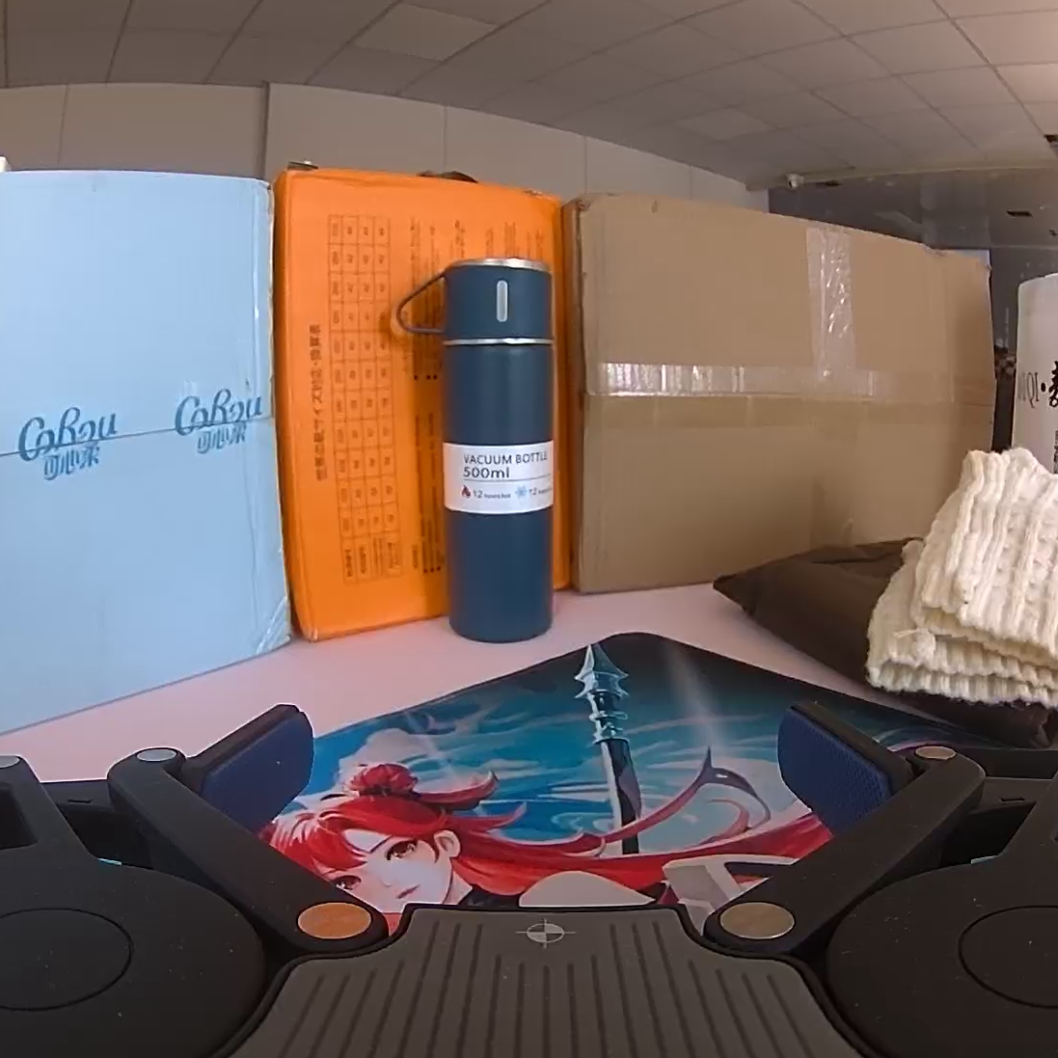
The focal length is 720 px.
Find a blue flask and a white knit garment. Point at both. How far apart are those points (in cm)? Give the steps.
Blue flask: pixel (500, 368), depth ~ 39.0 cm
White knit garment: pixel (1036, 591), depth ~ 28.9 cm
Gap in the image plane ~ 28.8 cm
Depth gap = 39.0 - 28.9 = 10.1 cm
Distance = sqrt(gap in the image plane**2 + depth gap**2) = sqrt(28.8**2 + 10.1**2) = 30.5 cm
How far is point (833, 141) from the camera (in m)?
4.175
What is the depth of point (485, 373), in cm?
39.0
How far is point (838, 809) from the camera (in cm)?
10.9
